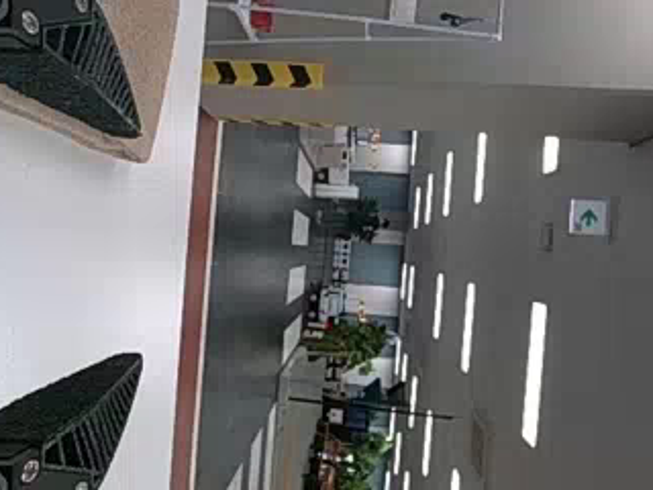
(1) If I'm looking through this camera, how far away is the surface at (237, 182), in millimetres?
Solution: 3816 millimetres
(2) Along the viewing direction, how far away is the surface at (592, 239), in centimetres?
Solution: 321.1 centimetres
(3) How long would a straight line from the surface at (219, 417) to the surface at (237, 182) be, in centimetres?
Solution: 203.4 centimetres
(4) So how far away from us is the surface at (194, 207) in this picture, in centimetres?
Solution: 287.9 centimetres
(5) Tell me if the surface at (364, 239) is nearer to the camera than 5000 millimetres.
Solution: no
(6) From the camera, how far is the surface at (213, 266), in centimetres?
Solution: 335.6 centimetres
